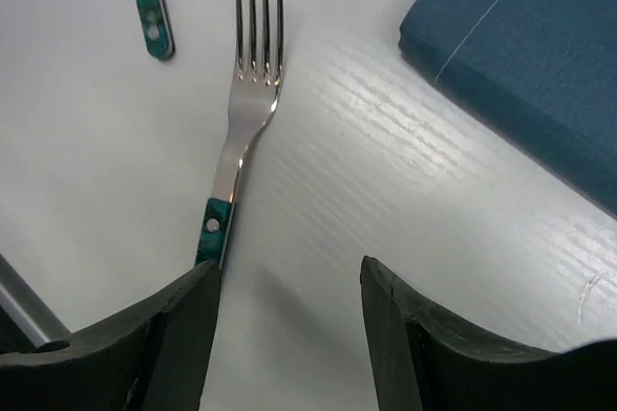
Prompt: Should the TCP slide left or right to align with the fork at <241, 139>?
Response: left

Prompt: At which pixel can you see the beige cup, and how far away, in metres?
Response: No beige cup visible

